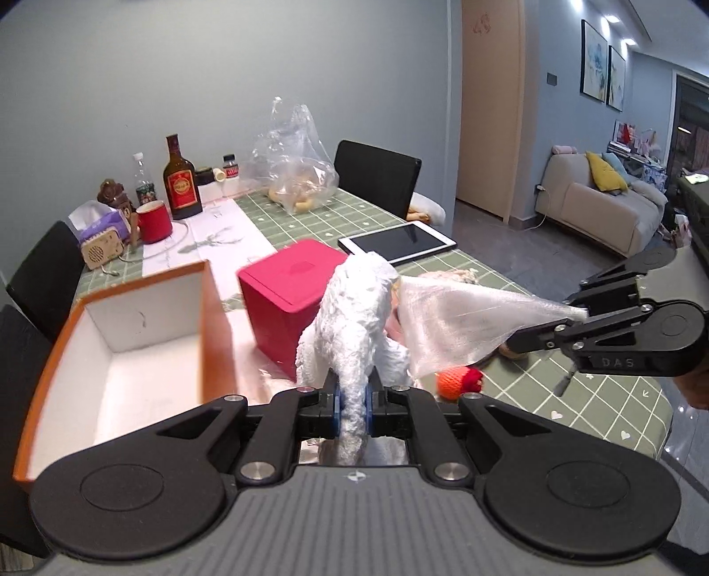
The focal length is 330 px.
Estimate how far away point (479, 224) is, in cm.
252.2
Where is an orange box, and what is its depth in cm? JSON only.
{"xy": [144, 351], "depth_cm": 41.9}
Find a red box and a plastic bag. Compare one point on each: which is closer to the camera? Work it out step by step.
Red box: at (282, 286), depth ≈ 34.6 cm
Plastic bag: at (289, 165), depth ≈ 77.5 cm
Depths: 34.6 < 77.5
Closer: red box
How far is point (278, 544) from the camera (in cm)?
4.0
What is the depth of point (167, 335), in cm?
43.1
